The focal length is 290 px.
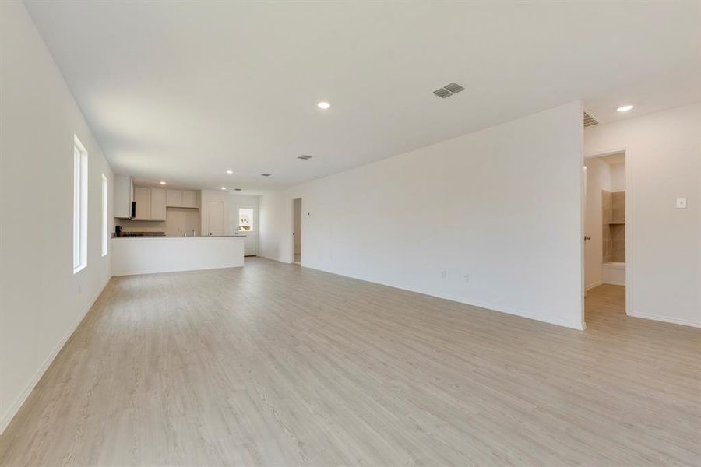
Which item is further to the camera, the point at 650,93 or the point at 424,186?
the point at 424,186

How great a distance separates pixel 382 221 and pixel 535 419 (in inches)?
179

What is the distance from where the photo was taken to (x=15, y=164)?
1.78 m

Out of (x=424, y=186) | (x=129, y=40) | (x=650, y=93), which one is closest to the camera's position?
(x=129, y=40)

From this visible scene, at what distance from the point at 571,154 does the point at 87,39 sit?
4752 millimetres

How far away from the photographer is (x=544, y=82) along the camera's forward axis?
115 inches

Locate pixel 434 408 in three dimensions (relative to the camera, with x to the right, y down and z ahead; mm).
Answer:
(531, 1110, 1858)

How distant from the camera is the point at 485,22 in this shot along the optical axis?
2068 mm

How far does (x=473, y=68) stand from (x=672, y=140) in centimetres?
299

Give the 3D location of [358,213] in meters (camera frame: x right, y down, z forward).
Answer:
(0.19, -0.46, 6.75)

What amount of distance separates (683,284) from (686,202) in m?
0.97

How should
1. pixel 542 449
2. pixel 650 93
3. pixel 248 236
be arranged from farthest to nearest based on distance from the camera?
1. pixel 248 236
2. pixel 650 93
3. pixel 542 449

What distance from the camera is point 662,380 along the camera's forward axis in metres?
2.20

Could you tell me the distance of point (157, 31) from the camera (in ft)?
7.02

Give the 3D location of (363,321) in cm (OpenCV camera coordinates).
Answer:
(16, 109, 365)

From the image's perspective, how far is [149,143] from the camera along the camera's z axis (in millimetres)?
4926

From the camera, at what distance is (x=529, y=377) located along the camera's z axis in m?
2.25

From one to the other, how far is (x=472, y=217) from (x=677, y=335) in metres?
2.49

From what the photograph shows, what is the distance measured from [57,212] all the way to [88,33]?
1472 mm

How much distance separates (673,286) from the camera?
3527mm

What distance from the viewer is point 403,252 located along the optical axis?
5.57 metres

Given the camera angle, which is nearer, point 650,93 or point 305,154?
point 650,93

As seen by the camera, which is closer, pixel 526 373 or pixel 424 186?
pixel 526 373
